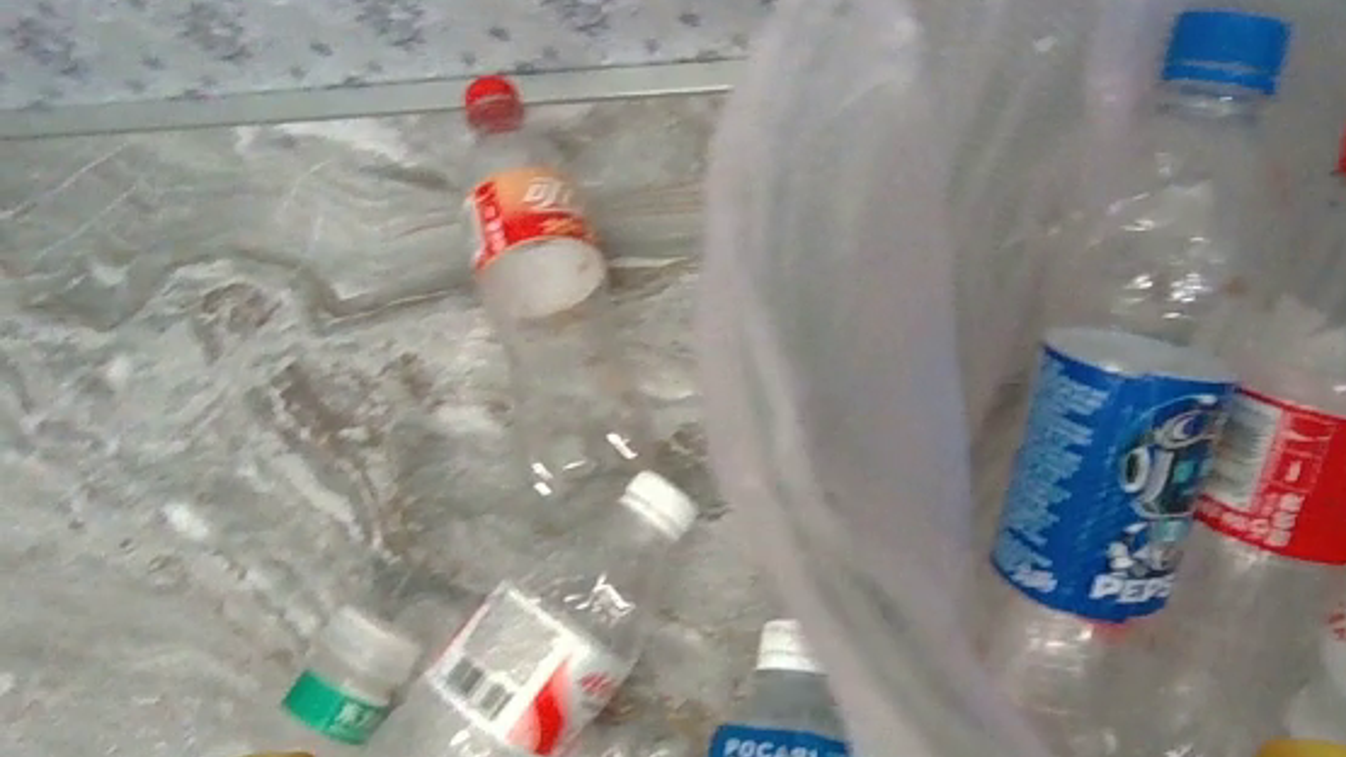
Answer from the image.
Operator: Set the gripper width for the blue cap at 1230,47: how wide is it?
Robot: around 1.8 cm
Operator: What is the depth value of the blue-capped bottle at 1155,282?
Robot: around 28.4 cm
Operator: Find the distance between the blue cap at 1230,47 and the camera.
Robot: around 24.8 cm
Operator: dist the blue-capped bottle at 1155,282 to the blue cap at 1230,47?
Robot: around 6.7 cm
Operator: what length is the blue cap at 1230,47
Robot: around 2.9 cm
